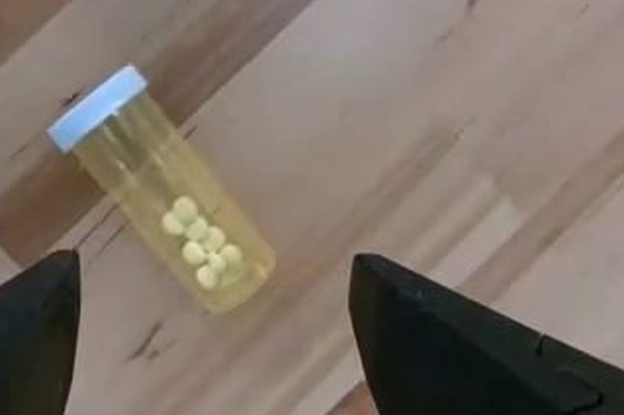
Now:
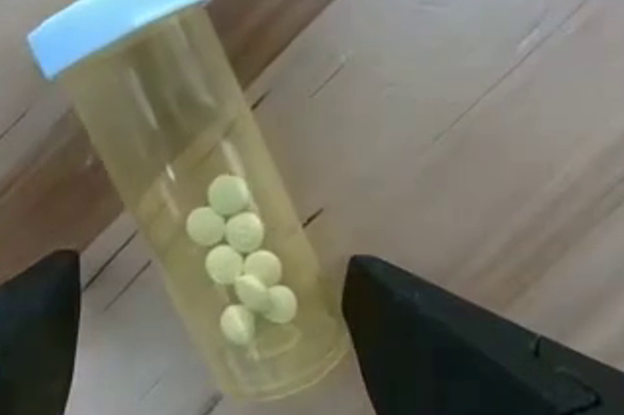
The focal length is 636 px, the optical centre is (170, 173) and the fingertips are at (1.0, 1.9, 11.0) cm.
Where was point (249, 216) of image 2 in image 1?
[200, 219]
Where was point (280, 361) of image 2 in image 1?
[229, 288]
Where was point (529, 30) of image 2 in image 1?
[345, 98]
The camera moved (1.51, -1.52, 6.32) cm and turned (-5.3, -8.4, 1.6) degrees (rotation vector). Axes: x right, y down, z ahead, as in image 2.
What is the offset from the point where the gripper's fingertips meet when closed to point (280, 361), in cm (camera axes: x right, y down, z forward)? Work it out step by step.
In image 1: (229, 288)
Lens distortion: small
Without the rotation = (229, 288) rotated by (5.3, 8.4, -1.6) degrees = (326, 227)
Disparity in y = 227 - 361 = -134 px
Pixels from centre = 227 - 173 = 54 px
Depth = (focal length × move down - pixels from centre × move ahead) / disparity = (636 × (-1.52) - 54 × 6.32) / (-134) = (-966.72 - 341.28) / (-134) = -1308 / (-134) = 9.8 cm
Right of the camera = (x - centre x) × depth / focal length = (280 - 170) × 9.8 / 636 = 1.7 cm
Down from the camera = (y - centre y) × depth / focal length = (361 - 173) × 9.8 / 636 = 2.9 cm
From the fingertips = (right, down, depth) - fingertips = (1.7, 2.9, 9.8) - (1.0, 1.9, 11.0) = (0.7, 1.0, -1.2) cm
Would closing now pinch that exact spot? yes
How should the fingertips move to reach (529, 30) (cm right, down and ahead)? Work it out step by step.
In image 1: (345, 98)
Lens distortion: small
Without the rotation = (345, 98) rotated by (5.3, 8.4, -1.6) degrees = (451, 25)
Disparity in x = 451 - 529 = -78 px
Pixels from centre = 451 - 170 = 281 px
Depth = (focal length × move right - pixels from centre × move ahead) / disparity = (636 × 1.51 - 281 × 6.32) / (-78) = (960.36 - 1775.92) / (-78) = -815.56 / (-78) = 10.5 cm
Right of the camera = (x - centre x) × depth / focal length = (529 - 170) × 10.5 / 636 = 5.9 cm
Down from the camera = (y - centre y) × depth / focal length = (30 - 173) × 10.5 / 636 = -2.4 cm
From the fingertips = (right, down, depth) - fingertips = (5.9, -2.4, 10.5) - (1.0, 1.9, 11.0) = (4.9, -4.3, -0.5) cm
Would closing now pinch that exact spot? no
